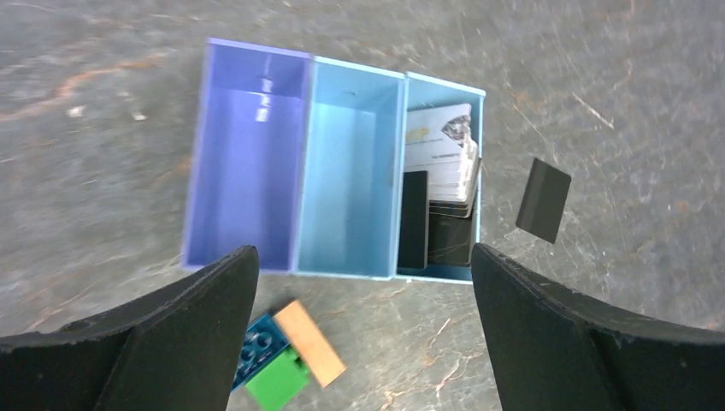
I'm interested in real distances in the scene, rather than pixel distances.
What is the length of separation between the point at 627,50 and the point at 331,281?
0.485 meters

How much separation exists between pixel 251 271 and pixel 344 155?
23.0cm

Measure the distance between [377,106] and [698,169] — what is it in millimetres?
449

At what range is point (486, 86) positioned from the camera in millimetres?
414

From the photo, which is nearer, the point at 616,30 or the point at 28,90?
the point at 28,90

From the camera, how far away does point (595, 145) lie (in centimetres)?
44.3

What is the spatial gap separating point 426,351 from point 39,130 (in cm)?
38.4

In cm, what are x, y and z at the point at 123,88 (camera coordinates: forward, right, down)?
(31.8, -21.3, -10.2)

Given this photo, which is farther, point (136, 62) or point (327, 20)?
point (327, 20)

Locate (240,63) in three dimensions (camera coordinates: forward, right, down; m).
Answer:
(0.290, -0.101, -0.113)

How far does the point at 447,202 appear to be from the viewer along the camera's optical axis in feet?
1.031

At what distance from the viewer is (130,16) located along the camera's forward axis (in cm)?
32.8

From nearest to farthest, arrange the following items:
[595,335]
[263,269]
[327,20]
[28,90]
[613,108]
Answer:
[595,335]
[263,269]
[28,90]
[327,20]
[613,108]

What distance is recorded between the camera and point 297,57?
281 mm

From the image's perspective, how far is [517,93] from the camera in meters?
0.424

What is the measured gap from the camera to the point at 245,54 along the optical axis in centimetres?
27.8

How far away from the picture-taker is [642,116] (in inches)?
18.51

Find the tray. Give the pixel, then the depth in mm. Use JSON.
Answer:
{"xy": [346, 257], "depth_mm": 345}
